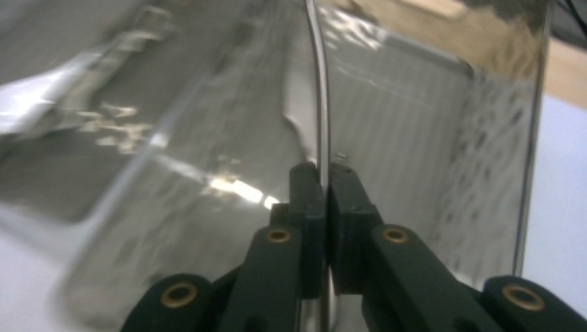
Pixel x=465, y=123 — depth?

Roughly 22.3 cm

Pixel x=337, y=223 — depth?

Roughly 7.9 cm

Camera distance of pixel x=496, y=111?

Roughly 18.7 cm

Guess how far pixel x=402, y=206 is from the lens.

Roughly 20.3 cm

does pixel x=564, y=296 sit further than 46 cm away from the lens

No

